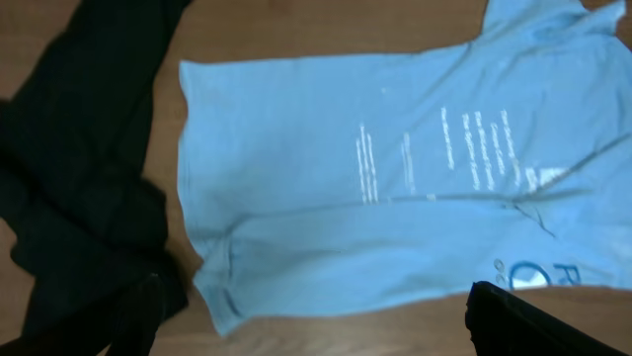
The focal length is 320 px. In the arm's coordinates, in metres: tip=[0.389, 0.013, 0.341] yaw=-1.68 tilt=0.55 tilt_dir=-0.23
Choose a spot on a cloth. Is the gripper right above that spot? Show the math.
Cloth: pixel (82, 209)
Going straight down, the gripper lands at: (296, 224)
Error right in the image: about -0.267 m
Error up in the image: about 0.017 m
Image right, in the arm's axes = (cos(yaw), sin(yaw)) = (cos(-1.68), sin(-1.68)) = (-0.109, -0.994)
Image up, in the arm's axes = (-sin(yaw), cos(yaw)) = (0.994, -0.109)
Move = error right * image right + error up * image up = -0.267 * (-0.109, -0.994) + 0.017 * (0.994, -0.109) = (0.046, 0.264) m
New position = tip + move = (0.389, 0.013) + (0.046, 0.264) = (0.435, 0.277) m
Distance to move = sqrt(0.046^2 + 0.264^2) = 0.268 m
Lined up (within 0.02 m)? 0.268 >= 0.02, so no
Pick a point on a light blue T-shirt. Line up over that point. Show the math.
Light blue T-shirt: pixel (396, 177)
Going straight down, the gripper lands at: (296, 224)
Error right in the image: about 0.139 m
Error up in the image: about 0.068 m
Image right, in the arm's axes = (cos(yaw), sin(yaw)) = (cos(-1.68), sin(-1.68)) = (-0.109, -0.994)
Image up, in the arm's axes = (-sin(yaw), cos(yaw)) = (0.994, -0.109)
Move = error right * image right + error up * image up = 0.139 * (-0.109, -0.994) + 0.068 * (0.994, -0.109) = (0.052, -0.146) m
New position = tip + move = (0.389, 0.013) + (0.052, -0.146) = (0.441, -0.133) m
Distance to move = sqrt(0.052^2 + (-0.146)^2) = 0.155 m
Lined up to begin with (within 0.02 m)? 0.155 >= 0.02, so no
